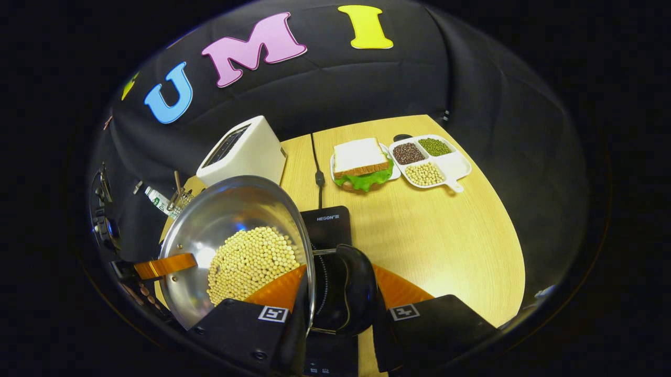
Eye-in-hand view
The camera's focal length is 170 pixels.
Where in the image do you see the divided bean dish, and how far from the camera (in meters)? Answer in JSON. Answer: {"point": [432, 159], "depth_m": 0.295}
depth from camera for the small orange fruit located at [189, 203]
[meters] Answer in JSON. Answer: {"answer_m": null}
Calculate the distance from point [222, 92] to the sandwich plate located at [362, 164]. [meters] Answer in JSON. Answer: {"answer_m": 0.639}
Answer this for the image: the steel pot located at [225, 214] closer to the camera than point [324, 288]? Answer in JSON. Answer: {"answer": false}
How far away does the black induction cooktop located at [328, 220] sit from the point where this was shot in meters? Answer in JSON. Answer: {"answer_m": 0.242}
